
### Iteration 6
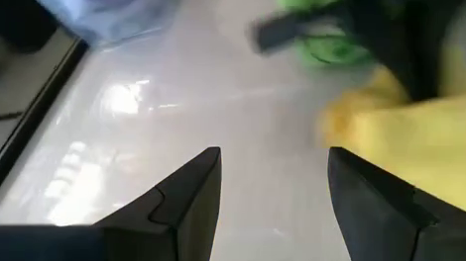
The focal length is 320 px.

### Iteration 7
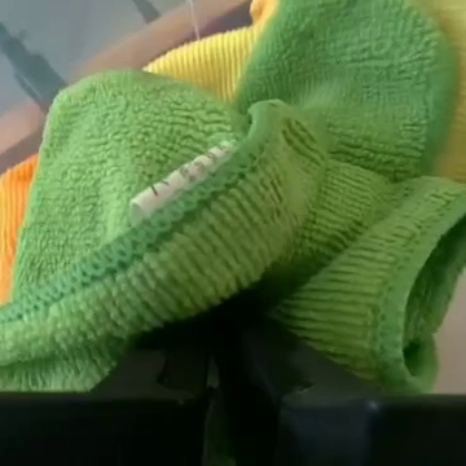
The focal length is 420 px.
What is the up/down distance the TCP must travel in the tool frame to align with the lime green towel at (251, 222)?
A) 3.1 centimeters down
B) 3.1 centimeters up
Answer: B) 3.1 centimeters up
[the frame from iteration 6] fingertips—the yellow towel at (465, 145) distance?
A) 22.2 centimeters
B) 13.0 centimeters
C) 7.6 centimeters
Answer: B) 13.0 centimeters
